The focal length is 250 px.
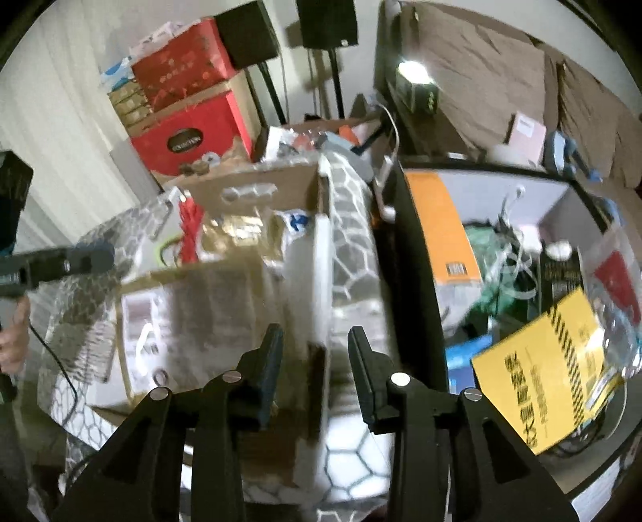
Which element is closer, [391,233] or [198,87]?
[391,233]

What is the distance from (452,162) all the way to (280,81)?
0.931 m

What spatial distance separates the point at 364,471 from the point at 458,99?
2.803ft

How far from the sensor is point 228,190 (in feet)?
0.825

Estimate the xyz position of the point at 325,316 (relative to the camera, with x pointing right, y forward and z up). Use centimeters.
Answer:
(0.6, 13.8, -2.8)

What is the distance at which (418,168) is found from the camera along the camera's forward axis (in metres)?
0.228

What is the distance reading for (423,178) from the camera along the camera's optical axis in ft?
0.728

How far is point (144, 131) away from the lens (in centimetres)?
51.3

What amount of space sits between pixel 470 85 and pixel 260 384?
34.51 inches

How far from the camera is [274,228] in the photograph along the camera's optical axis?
215 millimetres

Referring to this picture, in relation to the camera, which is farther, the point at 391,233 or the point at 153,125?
the point at 153,125

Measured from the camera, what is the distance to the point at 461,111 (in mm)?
539

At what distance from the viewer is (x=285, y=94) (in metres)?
0.862

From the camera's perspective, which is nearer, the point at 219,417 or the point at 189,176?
the point at 219,417

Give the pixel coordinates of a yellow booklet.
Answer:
(550, 374)

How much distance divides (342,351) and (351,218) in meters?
0.141

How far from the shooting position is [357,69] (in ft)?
2.542

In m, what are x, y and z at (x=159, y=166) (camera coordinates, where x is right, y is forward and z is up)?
(-0.480, 0.608, 0.308)
